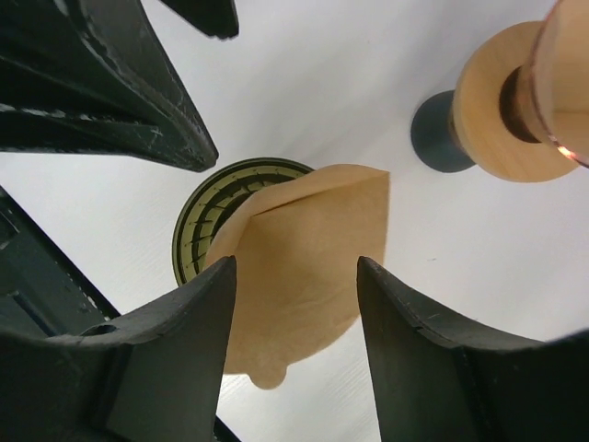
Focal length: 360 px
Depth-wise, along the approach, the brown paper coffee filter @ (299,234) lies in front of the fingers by 0.023 meters.
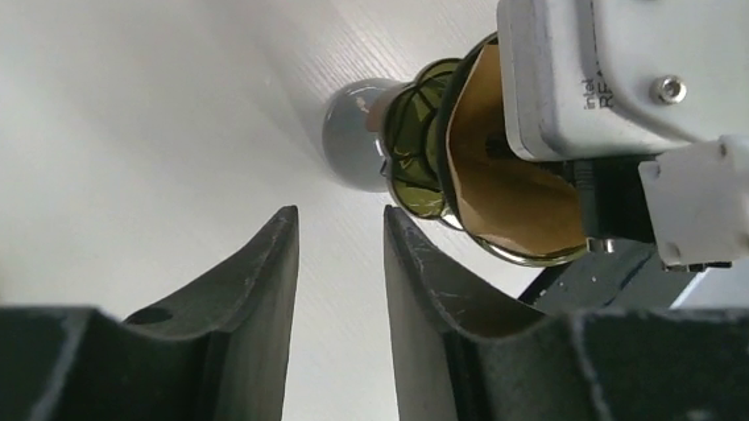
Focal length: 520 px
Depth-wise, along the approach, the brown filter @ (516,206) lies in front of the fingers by 0.041 meters.
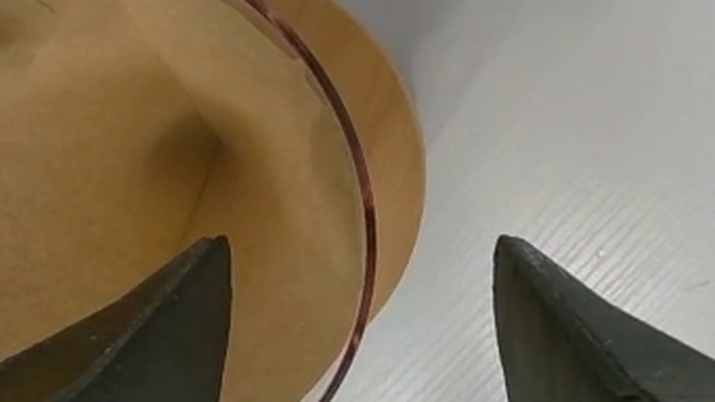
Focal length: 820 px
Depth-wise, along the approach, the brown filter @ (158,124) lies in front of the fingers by 0.066 meters.
